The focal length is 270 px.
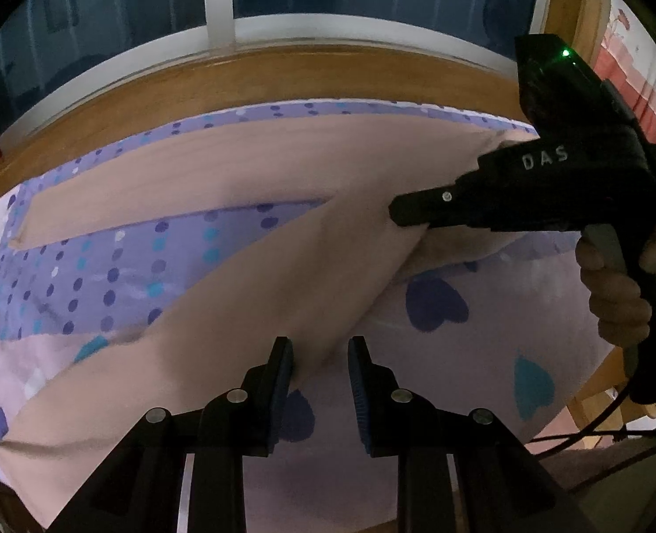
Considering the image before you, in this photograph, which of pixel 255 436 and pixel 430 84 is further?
pixel 430 84

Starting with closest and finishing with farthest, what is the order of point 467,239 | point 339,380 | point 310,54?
1. point 339,380
2. point 467,239
3. point 310,54

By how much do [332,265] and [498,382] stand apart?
0.433 ft

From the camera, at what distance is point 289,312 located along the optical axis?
0.15 m

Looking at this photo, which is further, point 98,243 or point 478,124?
point 478,124

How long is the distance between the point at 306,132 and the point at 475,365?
24.8cm

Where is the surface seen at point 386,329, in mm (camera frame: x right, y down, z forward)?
(34, 37, 153)

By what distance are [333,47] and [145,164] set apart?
267 mm

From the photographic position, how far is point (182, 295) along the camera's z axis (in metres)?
0.15

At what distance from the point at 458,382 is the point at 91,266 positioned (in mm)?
273

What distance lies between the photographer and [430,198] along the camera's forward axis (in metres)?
0.14

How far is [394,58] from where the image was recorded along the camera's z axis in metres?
0.29

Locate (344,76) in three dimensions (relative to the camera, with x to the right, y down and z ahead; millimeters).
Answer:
(23, -251, 296)

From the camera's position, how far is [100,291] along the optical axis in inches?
5.70

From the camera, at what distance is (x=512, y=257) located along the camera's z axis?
0.18 meters

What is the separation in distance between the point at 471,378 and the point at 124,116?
45.3 centimetres

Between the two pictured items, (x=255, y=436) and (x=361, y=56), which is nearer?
(x=255, y=436)

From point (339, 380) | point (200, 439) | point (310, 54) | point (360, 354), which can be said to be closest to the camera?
point (200, 439)

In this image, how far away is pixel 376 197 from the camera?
18.9 cm

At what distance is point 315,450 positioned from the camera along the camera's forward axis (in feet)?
0.39

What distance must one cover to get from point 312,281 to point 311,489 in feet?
0.40

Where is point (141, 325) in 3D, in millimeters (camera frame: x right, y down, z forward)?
(-122, 38, 144)

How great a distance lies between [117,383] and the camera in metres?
0.12
